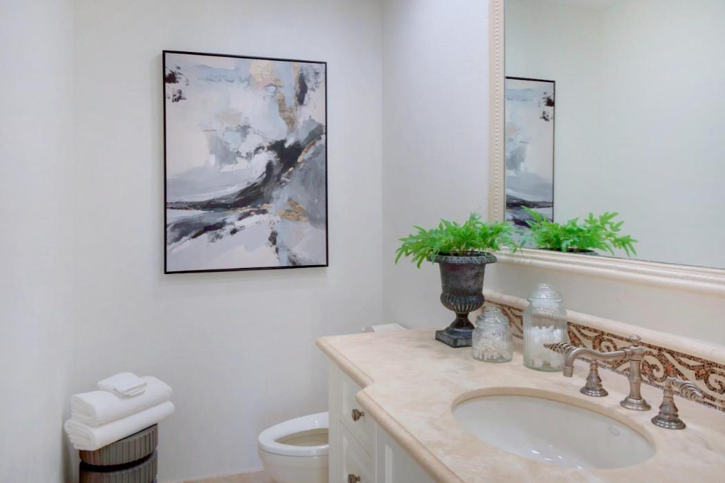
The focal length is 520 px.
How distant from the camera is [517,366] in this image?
1414 millimetres

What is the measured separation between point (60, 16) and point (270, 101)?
3.01 feet

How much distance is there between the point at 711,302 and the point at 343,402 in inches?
39.2

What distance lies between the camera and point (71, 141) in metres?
2.17

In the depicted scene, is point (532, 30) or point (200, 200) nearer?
point (532, 30)

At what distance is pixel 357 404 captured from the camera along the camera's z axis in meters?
1.47

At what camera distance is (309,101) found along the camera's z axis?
8.38 ft

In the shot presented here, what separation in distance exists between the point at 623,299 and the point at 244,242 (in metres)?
1.68

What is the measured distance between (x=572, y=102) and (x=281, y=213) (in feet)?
4.79

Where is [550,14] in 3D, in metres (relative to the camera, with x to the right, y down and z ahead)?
(0.57, -0.69, 1.58)

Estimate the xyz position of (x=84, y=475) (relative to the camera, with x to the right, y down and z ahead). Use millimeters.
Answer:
(-1080, 909, 1985)

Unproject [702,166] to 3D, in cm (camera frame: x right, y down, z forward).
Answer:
(74, -16, 115)

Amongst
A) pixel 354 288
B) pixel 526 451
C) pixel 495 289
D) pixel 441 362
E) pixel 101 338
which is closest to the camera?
pixel 526 451

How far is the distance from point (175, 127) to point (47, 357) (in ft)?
3.65

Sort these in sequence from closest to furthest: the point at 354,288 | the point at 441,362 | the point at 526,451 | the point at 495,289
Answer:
the point at 526,451
the point at 441,362
the point at 495,289
the point at 354,288

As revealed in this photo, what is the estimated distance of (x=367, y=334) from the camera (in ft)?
5.94

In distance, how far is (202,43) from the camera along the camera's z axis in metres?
2.40

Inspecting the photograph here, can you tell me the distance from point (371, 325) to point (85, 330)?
4.50ft

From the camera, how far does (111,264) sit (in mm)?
2292

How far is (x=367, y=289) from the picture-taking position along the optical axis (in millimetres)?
2743

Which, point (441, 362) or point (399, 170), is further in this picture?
point (399, 170)

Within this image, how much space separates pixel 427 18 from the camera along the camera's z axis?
7.30 feet

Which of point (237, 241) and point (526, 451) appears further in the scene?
point (237, 241)
